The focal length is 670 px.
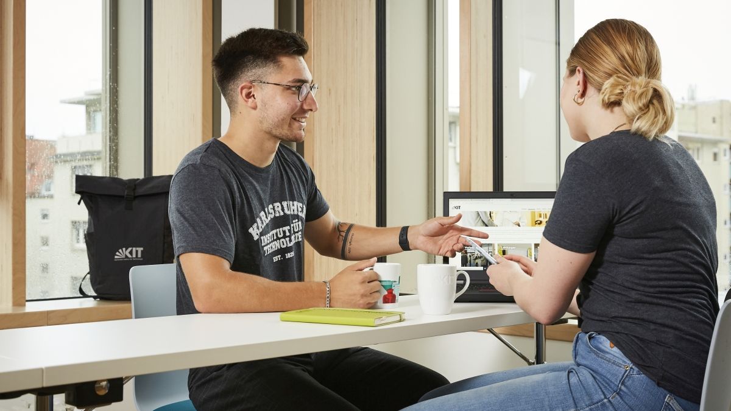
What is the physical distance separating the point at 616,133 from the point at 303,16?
2.53 metres

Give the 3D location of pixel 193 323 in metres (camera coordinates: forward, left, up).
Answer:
(1.34, 0.34, -0.23)

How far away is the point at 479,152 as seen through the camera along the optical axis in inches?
107

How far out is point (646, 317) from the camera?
115 centimetres

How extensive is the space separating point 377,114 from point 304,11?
25.0 inches

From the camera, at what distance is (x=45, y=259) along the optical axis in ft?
10.3

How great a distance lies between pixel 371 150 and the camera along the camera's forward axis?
316 cm

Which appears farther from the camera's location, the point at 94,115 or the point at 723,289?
the point at 94,115

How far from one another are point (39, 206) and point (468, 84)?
6.78 ft

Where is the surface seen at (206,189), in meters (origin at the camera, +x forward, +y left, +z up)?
(1.60, 0.38, 0.04)

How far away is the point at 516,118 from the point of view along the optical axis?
269cm

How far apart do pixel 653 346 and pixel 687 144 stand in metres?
1.41

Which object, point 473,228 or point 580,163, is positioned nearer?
point 580,163

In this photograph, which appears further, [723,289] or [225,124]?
[225,124]

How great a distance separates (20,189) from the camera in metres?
2.72

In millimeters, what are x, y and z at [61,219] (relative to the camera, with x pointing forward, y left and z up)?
(3217, 1459, -67)

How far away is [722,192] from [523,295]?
135 cm

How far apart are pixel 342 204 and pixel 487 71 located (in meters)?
0.94

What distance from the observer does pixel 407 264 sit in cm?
315

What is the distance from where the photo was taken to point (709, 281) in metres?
1.20

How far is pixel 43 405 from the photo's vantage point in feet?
3.66

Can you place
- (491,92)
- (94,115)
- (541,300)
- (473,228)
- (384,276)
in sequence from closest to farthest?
(541,300)
(384,276)
(473,228)
(491,92)
(94,115)

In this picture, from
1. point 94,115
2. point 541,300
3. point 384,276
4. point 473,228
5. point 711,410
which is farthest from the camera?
point 94,115
